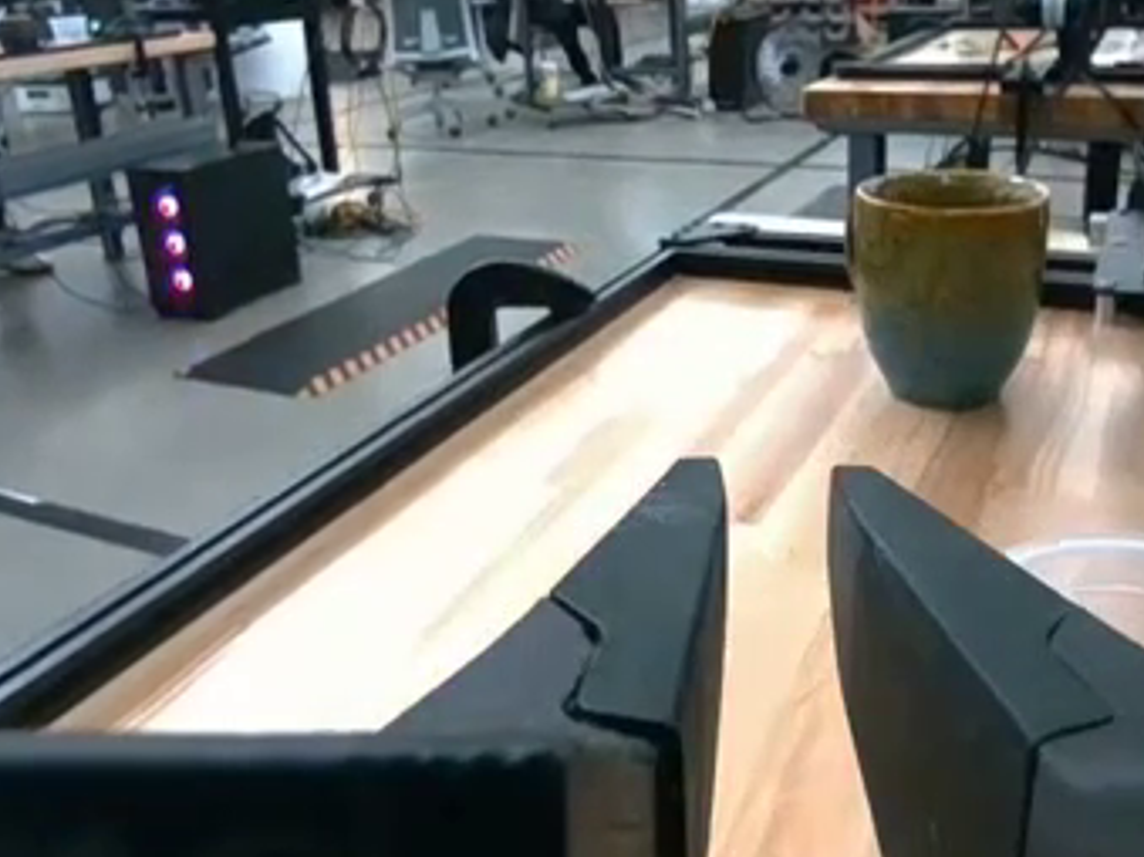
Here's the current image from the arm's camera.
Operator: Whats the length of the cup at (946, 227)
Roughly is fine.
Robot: 6in.
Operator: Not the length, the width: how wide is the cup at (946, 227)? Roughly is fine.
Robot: 4in.
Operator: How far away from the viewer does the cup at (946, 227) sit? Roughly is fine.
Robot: 25in.
